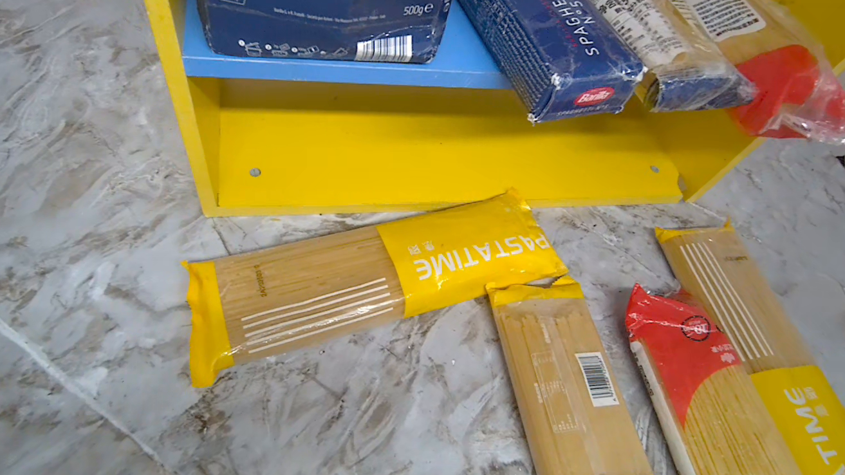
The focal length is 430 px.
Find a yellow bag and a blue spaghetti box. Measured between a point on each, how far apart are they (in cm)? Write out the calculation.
Yellow bag: pixel (275, 300), depth ≈ 31.3 cm
Blue spaghetti box: pixel (558, 50), depth ≈ 25.5 cm
Offset in the image plane ≈ 23.0 cm
Depth offset = 31.3 − 25.5 = 5.8 cm
Straight-line distance = √(offset in the image plane² + depth offset²) = √(23.0² + 5.8²) = 23.7 cm
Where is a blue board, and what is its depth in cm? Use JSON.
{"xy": [464, 66], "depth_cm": 29.2}
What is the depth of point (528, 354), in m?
0.33
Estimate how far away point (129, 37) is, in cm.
45.9
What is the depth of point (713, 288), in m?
0.39
